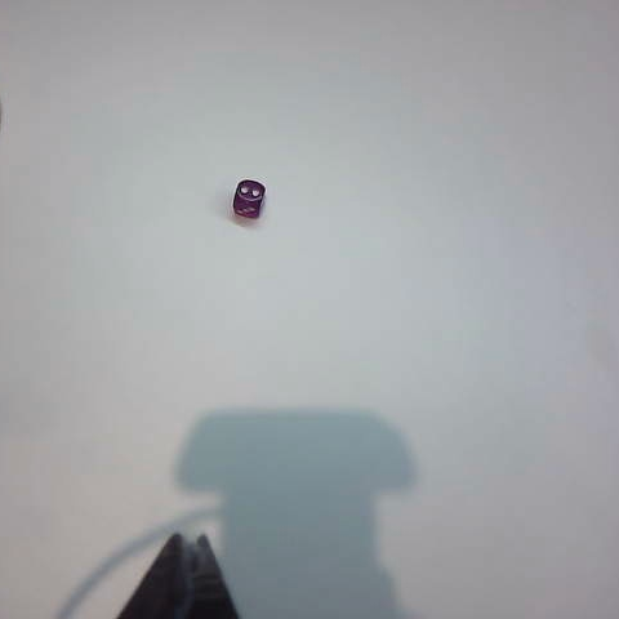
How far laterally do the gripper fingers have to travel to be aligned with the purple cube?
From here, 0.9 centimeters right.

The purple cube: how far in front of the fingers, along the direction the hand points?
17.4 centimeters from the fingertips.

